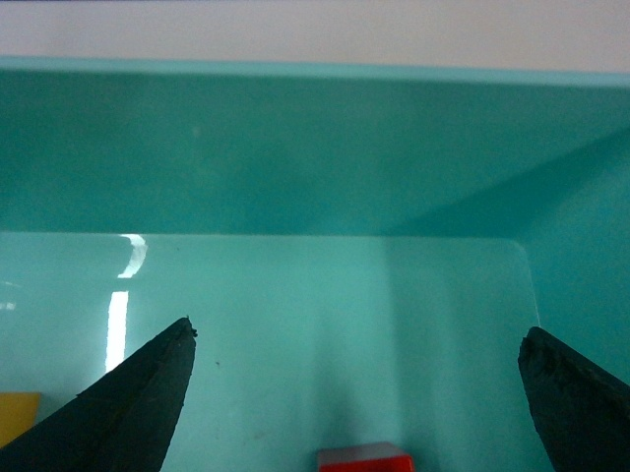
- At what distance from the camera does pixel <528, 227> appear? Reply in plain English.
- 17.9cm or so.
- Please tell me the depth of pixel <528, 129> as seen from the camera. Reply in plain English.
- It's about 12.0cm away.
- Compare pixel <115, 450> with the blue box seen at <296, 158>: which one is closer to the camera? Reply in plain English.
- Pixel <115, 450> is the nearer one.
